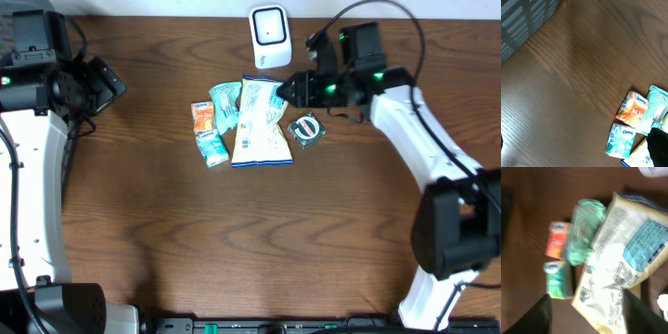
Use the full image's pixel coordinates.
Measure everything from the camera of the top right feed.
Q: How much jaw opening does the Kleenex pack at pixel (621,138) require?
A: 55 mm
